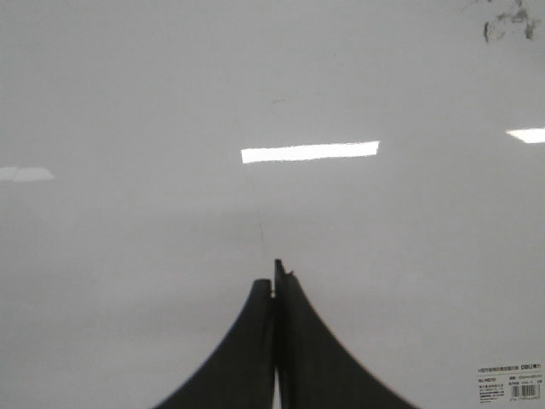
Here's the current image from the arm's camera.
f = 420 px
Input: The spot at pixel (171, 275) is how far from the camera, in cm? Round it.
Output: Approx. 32 cm.
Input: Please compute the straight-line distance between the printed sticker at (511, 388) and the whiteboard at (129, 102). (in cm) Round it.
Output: Approx. 36 cm.
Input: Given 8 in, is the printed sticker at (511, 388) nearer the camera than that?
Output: No.
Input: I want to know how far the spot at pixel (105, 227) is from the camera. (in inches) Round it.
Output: Approx. 13 in.
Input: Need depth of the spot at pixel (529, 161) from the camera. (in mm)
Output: Approx. 314 mm.
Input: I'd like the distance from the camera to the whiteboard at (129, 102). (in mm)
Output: Approx. 320 mm.
